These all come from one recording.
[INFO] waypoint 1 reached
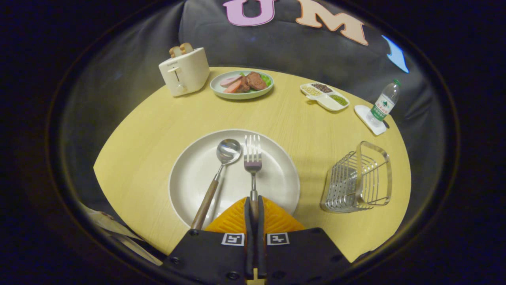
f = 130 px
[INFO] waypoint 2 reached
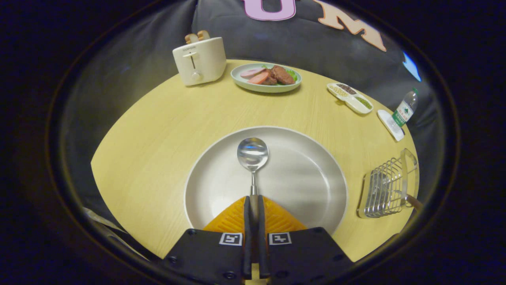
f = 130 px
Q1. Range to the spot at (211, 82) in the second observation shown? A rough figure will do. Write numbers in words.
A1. Three hundred fifty-five millimetres

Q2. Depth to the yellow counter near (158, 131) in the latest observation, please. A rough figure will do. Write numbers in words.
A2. Two hundred forty millimetres

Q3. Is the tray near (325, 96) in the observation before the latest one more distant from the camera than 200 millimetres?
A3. Yep

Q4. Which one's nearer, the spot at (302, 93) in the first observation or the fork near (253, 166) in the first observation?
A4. The fork near (253, 166) in the first observation

